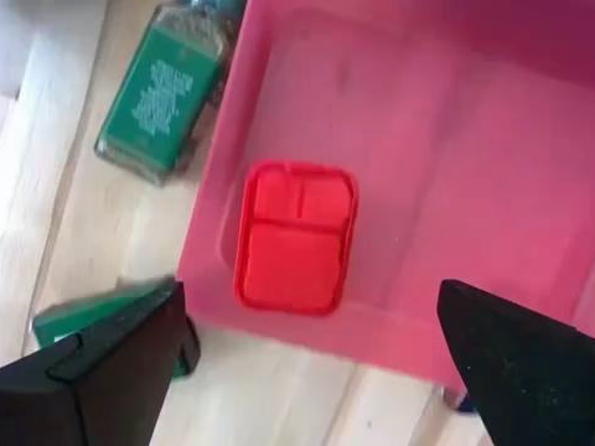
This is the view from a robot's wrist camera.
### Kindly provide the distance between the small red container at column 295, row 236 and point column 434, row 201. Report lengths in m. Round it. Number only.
0.12

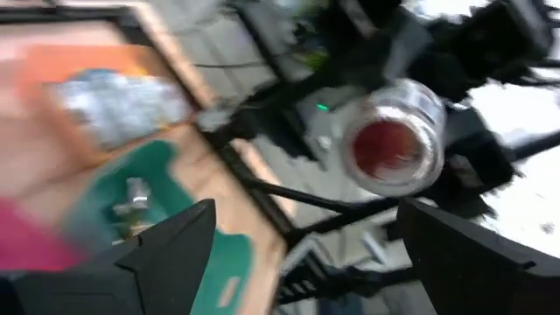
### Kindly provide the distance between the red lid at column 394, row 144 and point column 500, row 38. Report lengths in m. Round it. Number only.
0.14

